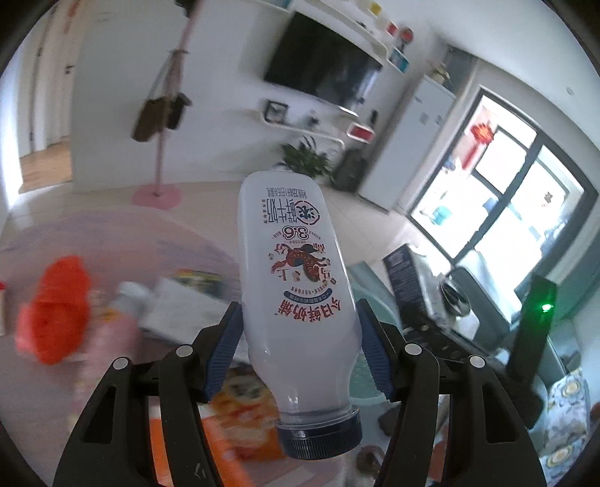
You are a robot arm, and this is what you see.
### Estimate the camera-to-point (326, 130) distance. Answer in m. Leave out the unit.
2.00

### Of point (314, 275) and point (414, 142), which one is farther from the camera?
point (414, 142)

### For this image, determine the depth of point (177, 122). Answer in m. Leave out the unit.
1.06

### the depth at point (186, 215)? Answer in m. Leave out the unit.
1.37

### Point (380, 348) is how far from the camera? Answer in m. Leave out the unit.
0.08

